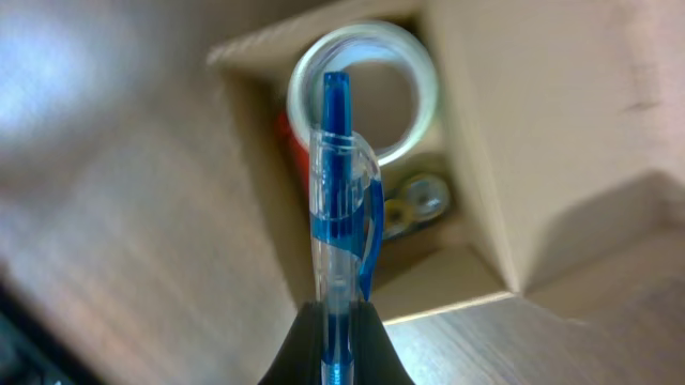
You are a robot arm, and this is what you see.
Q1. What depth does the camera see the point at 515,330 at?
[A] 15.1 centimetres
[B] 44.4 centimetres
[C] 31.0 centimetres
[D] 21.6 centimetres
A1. [C]

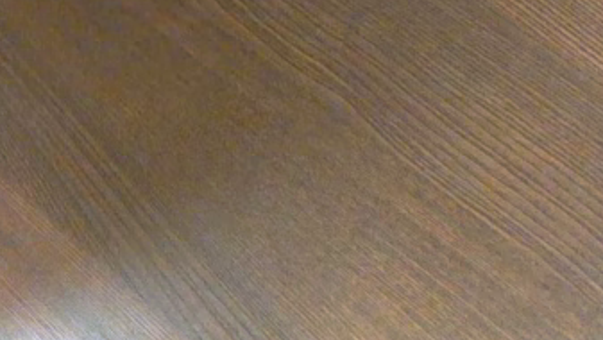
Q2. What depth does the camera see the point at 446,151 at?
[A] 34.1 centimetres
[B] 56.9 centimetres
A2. [A]

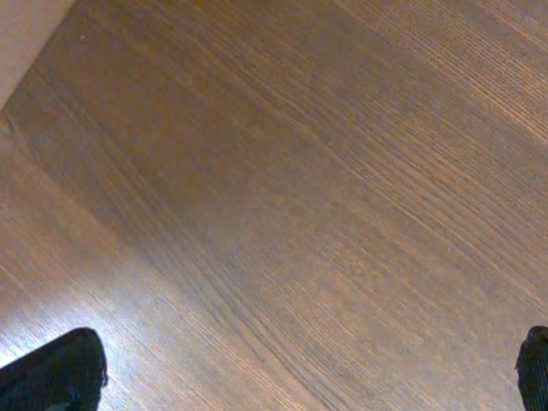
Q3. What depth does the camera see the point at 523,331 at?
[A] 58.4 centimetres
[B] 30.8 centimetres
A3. [B]

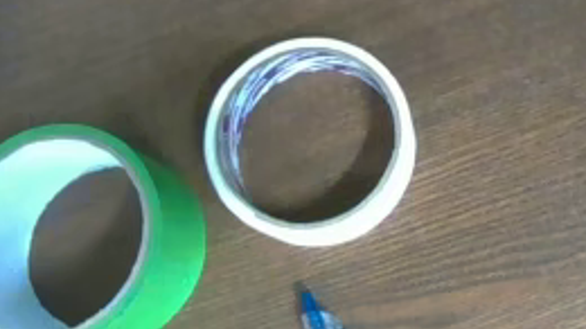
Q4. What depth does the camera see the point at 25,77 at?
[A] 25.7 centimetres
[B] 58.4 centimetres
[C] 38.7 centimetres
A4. [C]

